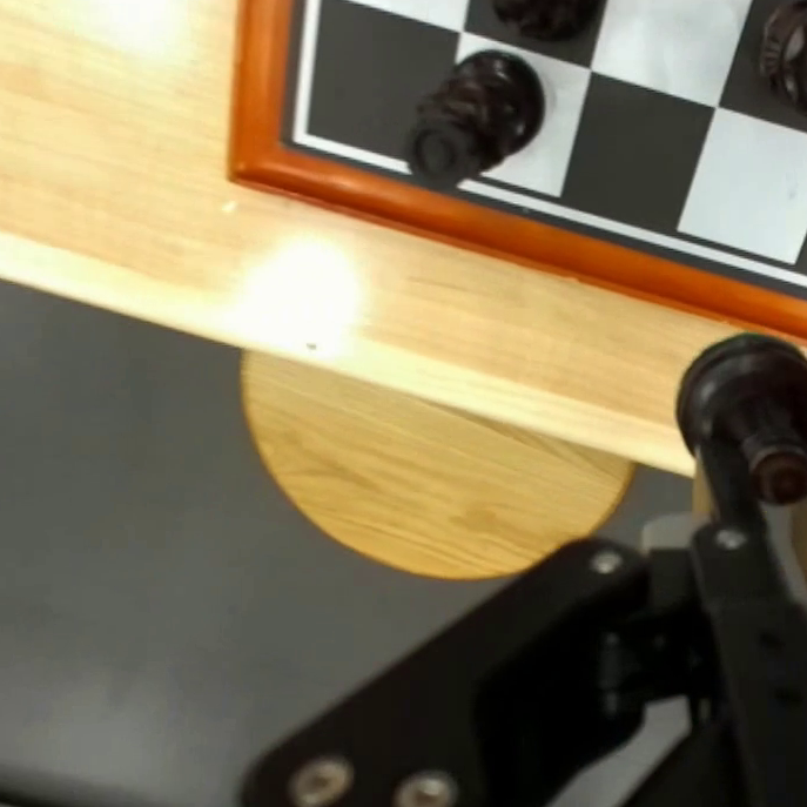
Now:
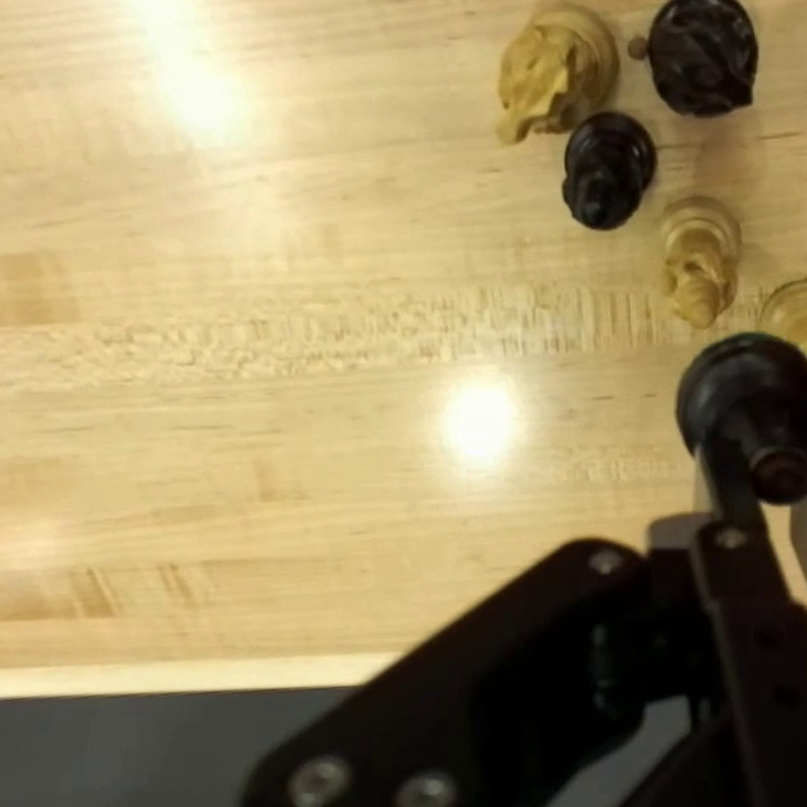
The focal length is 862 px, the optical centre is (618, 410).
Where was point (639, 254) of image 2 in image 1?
out of view
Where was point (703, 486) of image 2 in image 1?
on the gripper
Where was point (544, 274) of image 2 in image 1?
out of view
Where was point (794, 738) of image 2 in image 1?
on the gripper
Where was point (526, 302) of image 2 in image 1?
out of view
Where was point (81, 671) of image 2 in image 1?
out of view
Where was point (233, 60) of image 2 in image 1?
out of view
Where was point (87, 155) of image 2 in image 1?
out of view
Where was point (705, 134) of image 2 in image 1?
out of view
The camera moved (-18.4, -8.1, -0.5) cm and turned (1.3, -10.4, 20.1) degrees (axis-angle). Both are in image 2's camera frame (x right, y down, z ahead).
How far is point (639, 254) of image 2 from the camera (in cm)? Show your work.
In image 1: out of view, so can't triangulate
Depth: about 27.7 cm
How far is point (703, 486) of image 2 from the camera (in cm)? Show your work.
In image 1: it moves with the camera, so can't triangulate
Depth: about 15.5 cm
